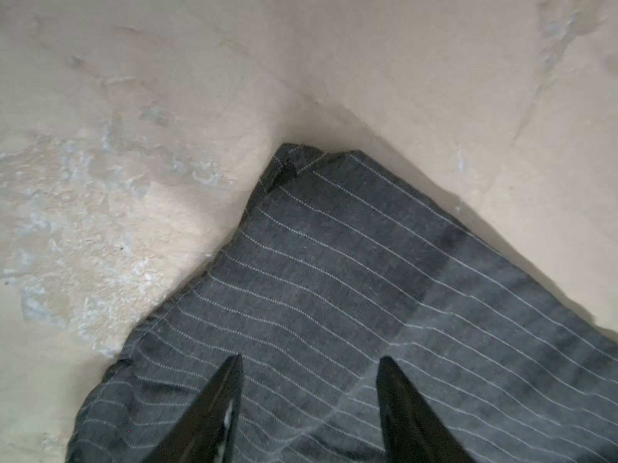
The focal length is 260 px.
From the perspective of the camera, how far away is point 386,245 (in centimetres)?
12.3

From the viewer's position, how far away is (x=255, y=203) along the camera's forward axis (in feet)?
0.376

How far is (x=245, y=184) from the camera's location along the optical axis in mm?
113

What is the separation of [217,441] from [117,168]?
10.3cm

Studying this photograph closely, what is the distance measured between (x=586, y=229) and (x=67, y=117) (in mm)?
234

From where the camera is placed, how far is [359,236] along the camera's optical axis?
0.396 feet

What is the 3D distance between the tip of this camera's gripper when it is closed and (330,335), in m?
0.045

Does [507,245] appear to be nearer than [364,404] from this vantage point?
Yes

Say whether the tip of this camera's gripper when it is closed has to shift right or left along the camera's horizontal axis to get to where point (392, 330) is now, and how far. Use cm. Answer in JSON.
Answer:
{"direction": "right", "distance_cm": 4.5}

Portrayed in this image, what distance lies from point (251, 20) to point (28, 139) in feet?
0.331

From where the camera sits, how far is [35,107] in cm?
10.1

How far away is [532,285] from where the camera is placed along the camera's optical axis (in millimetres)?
132

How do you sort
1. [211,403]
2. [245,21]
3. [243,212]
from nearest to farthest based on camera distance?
[211,403] → [245,21] → [243,212]

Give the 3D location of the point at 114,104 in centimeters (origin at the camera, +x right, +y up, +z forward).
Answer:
(-7.6, 4.7, 10.1)

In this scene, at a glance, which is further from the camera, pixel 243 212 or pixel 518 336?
pixel 518 336

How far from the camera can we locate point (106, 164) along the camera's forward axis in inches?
4.27

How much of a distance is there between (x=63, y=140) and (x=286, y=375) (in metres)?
0.147

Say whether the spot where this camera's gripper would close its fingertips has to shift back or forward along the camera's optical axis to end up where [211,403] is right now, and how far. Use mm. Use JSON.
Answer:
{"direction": "back", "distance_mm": 23}

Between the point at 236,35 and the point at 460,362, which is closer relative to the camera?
the point at 236,35

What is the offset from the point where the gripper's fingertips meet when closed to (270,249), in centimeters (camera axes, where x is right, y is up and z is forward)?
(-1.8, 4.1, 2.6)

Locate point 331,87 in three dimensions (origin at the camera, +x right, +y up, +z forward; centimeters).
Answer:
(0.9, 5.4, 10.1)

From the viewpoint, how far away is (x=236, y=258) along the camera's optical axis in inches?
4.80

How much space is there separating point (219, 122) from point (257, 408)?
0.477 ft

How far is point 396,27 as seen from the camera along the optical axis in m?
0.095

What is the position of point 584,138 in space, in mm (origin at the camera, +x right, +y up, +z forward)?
(119, 37, 109)

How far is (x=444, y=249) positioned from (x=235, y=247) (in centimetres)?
9.9

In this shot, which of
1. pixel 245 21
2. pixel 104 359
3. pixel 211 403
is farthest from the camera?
pixel 104 359
